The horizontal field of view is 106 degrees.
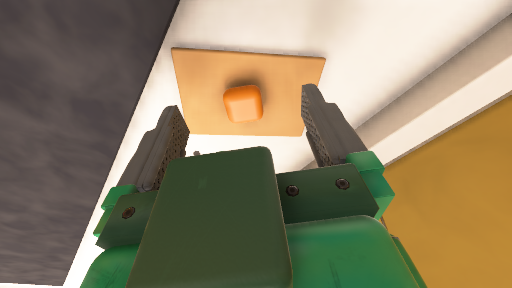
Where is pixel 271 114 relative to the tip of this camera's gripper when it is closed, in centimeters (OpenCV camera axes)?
(2.8, -0.3, 4.6)

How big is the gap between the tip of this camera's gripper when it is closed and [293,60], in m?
0.062

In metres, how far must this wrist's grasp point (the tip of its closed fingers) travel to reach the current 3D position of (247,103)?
0.017

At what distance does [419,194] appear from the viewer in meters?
1.227

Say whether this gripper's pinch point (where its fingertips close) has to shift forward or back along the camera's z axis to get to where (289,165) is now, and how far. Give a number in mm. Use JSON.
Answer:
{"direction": "forward", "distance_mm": 112}

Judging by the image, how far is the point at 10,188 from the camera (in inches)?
9.46

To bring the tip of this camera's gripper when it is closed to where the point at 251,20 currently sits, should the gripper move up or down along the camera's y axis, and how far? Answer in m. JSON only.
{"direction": "up", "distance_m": 0.066}

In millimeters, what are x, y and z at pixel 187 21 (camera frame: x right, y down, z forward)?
(-51, -92, 145)

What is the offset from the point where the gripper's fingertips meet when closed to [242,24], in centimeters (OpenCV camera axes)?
(0.1, -6.4, -0.7)

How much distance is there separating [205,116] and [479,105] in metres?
0.253

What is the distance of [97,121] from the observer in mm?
183

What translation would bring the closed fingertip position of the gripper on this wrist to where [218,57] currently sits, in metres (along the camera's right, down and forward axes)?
(-0.019, -0.044, 0.003)

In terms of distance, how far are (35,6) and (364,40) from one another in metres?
0.233

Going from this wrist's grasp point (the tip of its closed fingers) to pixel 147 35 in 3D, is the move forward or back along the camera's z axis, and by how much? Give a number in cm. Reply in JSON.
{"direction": "back", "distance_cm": 1.8}

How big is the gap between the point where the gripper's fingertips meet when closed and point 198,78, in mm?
51

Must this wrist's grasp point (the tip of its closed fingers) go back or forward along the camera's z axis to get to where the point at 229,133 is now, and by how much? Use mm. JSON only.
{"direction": "forward", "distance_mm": 59}

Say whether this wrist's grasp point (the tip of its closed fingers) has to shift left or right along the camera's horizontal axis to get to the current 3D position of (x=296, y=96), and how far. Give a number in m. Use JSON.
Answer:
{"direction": "right", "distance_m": 0.051}

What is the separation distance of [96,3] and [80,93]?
77mm

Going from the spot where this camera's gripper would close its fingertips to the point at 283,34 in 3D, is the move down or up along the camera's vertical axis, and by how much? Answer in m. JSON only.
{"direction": "up", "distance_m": 0.060}

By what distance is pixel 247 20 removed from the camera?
0.482 feet
